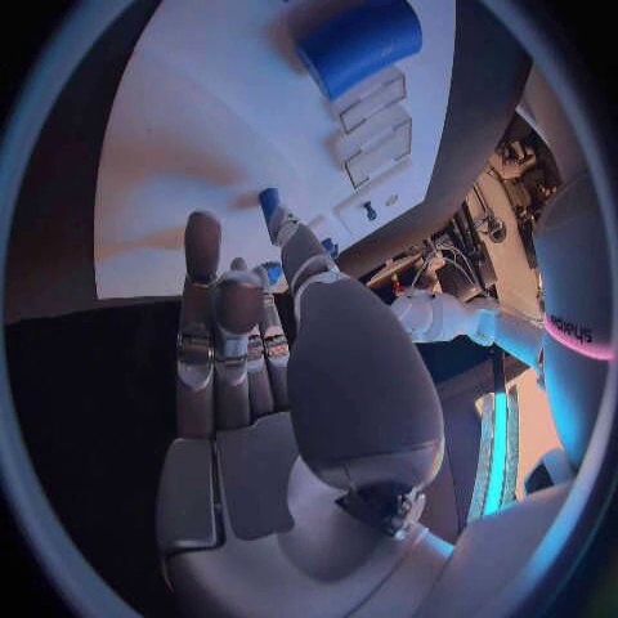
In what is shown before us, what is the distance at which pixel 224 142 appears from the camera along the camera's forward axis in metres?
0.09

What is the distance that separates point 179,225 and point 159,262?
2.07 inches

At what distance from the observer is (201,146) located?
7.9 centimetres

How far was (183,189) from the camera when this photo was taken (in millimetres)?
97

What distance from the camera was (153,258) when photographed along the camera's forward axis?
0.13 m

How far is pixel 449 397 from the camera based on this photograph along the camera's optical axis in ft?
5.69

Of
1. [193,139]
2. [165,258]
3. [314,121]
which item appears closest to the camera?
[193,139]

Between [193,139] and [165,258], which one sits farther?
[165,258]

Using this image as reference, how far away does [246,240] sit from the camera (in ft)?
0.62

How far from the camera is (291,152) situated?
0.12 meters

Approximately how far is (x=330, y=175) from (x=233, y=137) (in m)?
0.10

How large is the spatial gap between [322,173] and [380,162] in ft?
0.19

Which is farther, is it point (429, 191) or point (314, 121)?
point (429, 191)

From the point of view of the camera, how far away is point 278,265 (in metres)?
0.28

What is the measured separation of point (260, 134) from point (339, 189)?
112 mm

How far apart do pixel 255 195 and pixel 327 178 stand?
0.244 feet

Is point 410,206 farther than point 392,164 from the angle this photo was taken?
Yes

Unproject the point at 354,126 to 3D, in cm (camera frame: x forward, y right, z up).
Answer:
(10.3, 3.8, 11.1)

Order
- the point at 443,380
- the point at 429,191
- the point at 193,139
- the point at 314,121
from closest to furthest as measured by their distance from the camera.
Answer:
the point at 193,139, the point at 314,121, the point at 429,191, the point at 443,380

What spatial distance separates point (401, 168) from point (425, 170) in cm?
6.6

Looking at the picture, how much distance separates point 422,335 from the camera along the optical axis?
1.244ft

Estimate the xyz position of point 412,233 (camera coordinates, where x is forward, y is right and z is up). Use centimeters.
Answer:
(47.0, 34.0, 18.8)

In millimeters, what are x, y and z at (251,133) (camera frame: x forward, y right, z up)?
(90, -36, 93)
